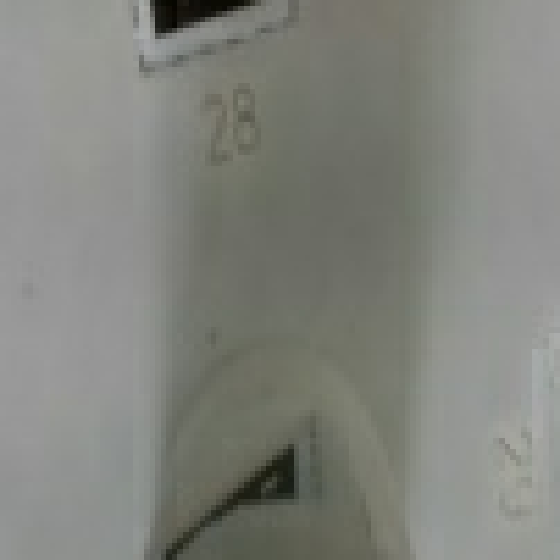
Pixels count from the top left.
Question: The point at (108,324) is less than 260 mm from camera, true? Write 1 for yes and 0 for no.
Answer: 1

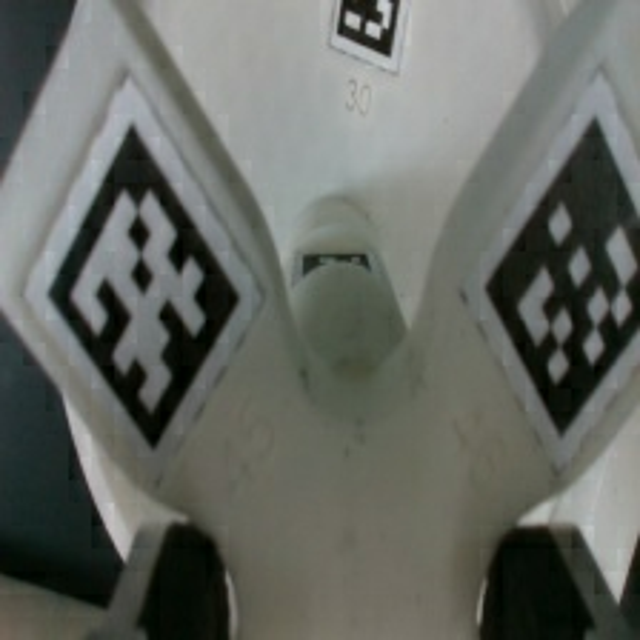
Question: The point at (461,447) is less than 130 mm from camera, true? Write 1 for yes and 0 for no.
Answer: 1

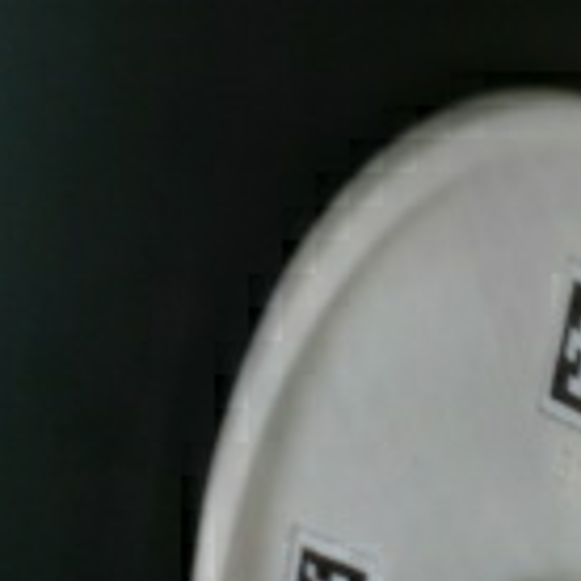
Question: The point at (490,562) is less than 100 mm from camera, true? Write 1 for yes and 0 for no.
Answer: 0

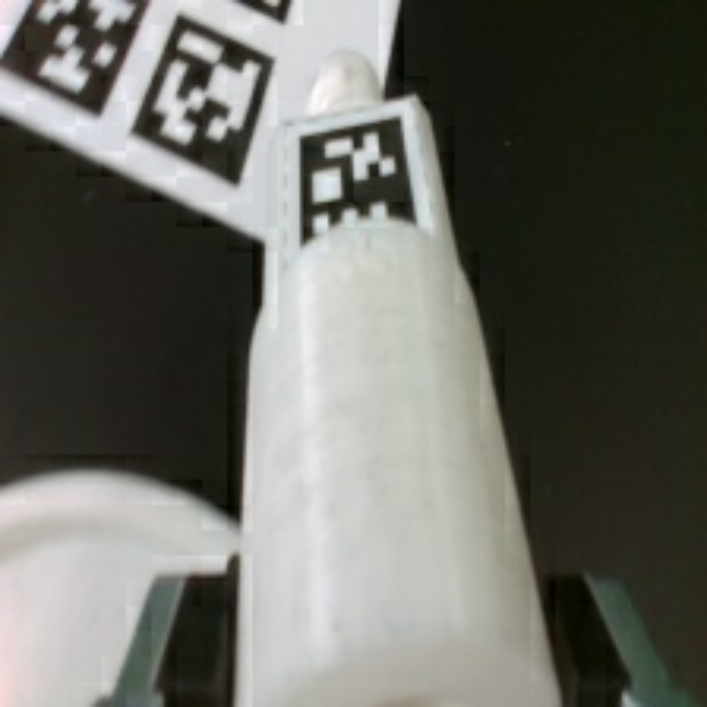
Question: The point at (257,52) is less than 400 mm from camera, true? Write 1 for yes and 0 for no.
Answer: 1

